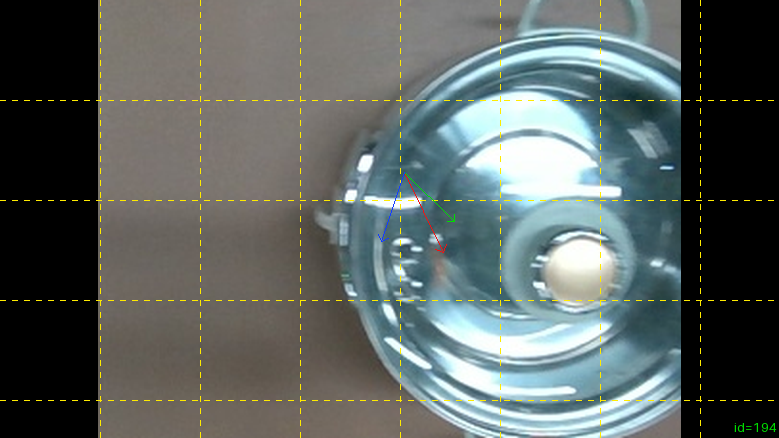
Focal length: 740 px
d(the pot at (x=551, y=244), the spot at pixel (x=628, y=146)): 15.3 cm
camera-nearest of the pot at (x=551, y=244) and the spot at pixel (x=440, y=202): the pot at (x=551, y=244)
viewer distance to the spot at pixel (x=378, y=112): 54.5 cm
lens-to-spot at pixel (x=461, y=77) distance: 44.0 cm
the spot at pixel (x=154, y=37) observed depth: 53.9 cm
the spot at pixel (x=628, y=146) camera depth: 49.9 cm
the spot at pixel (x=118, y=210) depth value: 55.4 cm
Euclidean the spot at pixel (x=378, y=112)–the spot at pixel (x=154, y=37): 16.9 cm
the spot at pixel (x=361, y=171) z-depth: 44.2 cm
